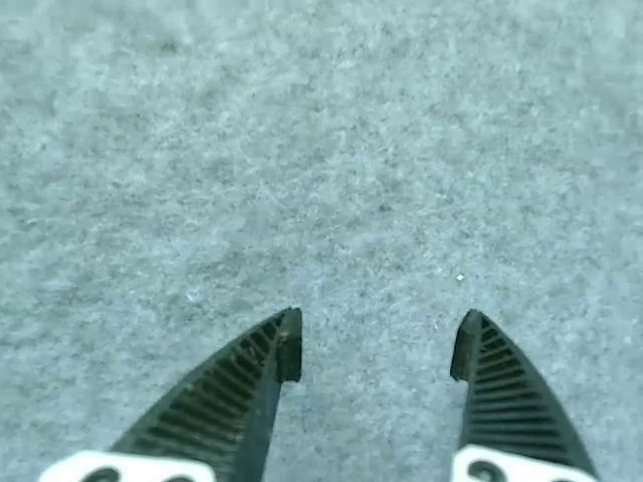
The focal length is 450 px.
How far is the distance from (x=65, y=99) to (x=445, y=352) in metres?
0.136

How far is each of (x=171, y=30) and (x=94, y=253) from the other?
7.1 centimetres

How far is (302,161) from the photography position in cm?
14.1

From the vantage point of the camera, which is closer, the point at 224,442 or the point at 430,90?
the point at 224,442

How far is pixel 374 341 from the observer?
13.8 cm

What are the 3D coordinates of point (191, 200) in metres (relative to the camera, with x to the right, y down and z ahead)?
(-0.042, -0.012, 0.135)

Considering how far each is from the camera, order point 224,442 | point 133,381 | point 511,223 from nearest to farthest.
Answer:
point 224,442, point 133,381, point 511,223

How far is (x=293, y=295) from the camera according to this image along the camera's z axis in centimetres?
13.6

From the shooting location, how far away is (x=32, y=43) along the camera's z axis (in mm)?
132

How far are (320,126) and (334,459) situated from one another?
0.101 meters

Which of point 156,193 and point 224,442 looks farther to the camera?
point 156,193

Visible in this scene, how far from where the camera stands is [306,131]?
0.468 ft

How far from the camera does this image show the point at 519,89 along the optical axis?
0.155 m

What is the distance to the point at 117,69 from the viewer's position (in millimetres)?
136

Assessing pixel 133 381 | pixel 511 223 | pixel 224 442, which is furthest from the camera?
pixel 511 223

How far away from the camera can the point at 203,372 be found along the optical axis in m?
0.098

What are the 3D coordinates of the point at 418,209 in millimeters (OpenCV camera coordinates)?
(27, -10, 145)

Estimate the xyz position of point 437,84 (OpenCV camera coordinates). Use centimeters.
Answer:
(3.5, -5.2, 15.1)

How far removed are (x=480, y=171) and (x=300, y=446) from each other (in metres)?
0.102

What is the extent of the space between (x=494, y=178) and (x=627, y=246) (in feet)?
0.171

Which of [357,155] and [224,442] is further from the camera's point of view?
[357,155]

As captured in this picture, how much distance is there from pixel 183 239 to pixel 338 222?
46mm

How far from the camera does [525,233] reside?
15.0 centimetres
